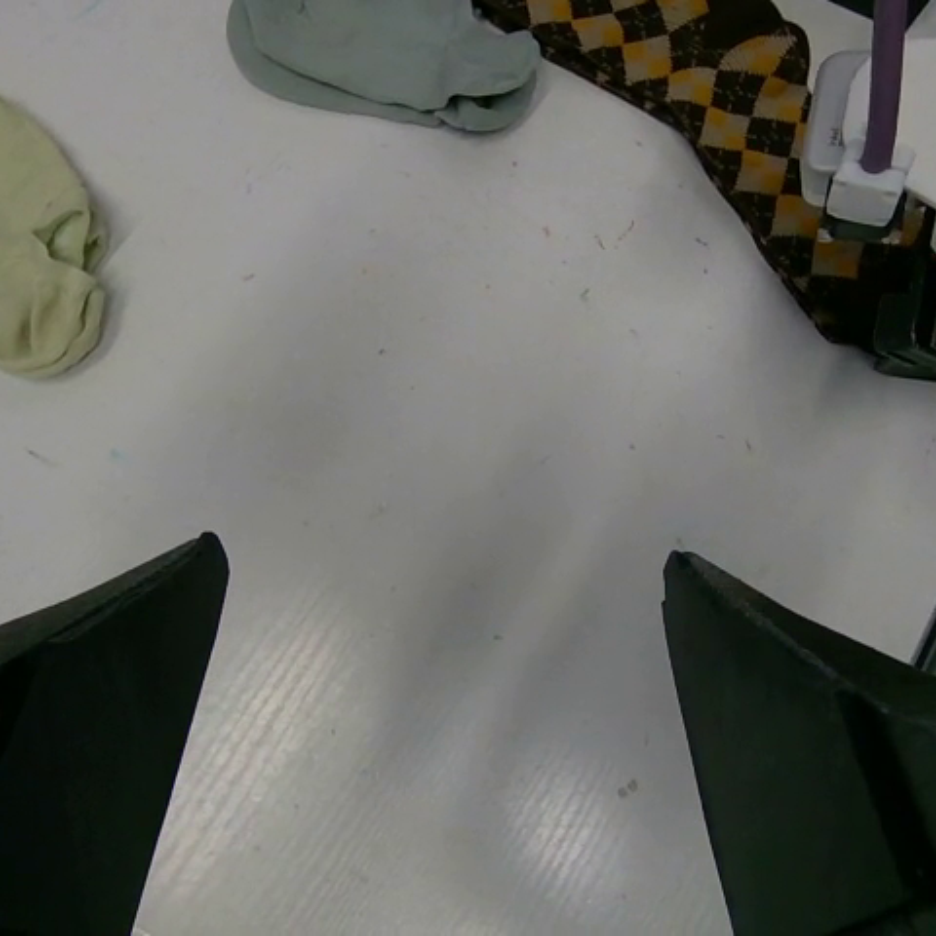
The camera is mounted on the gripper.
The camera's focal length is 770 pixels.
How far must the fingertips go to be at the brown argyle sock seen at (716,69)? Answer in inches. approx 14.3 inches
